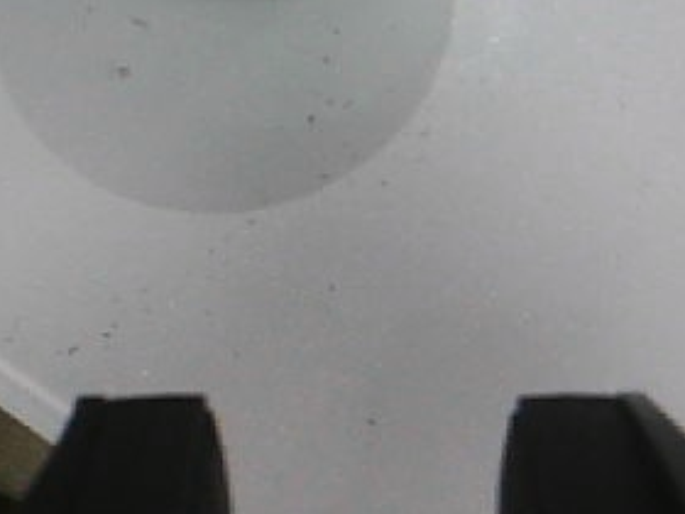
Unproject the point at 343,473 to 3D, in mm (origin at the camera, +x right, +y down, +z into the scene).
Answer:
(0, 55, 313)

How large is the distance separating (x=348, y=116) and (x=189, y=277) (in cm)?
6.3

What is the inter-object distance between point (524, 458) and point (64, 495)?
0.038 meters

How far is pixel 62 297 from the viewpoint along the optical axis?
0.326 meters

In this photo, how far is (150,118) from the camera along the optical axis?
1.107 ft

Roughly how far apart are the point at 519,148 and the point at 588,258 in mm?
36

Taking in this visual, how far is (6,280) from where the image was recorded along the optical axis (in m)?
0.328

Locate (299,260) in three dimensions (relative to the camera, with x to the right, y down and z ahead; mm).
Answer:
(-12, 1, 326)

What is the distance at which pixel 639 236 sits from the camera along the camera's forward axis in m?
0.325

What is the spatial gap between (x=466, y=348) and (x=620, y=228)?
0.053 metres

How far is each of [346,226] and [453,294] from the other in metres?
0.034

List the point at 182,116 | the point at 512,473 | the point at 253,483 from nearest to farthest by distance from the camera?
1. the point at 512,473
2. the point at 253,483
3. the point at 182,116

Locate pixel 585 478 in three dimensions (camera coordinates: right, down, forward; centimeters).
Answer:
(2.0, 1.8, 9.9)

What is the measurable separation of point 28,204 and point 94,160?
2.2 centimetres

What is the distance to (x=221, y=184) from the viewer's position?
1.090ft

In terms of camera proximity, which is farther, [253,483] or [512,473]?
[253,483]

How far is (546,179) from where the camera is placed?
330mm

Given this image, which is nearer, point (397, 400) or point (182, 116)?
point (397, 400)

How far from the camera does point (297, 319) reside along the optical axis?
322 mm

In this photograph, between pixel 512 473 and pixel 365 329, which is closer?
pixel 512 473

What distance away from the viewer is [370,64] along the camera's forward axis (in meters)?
0.339

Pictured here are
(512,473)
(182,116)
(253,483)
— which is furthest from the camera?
(182,116)

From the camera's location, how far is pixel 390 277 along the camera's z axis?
324 mm
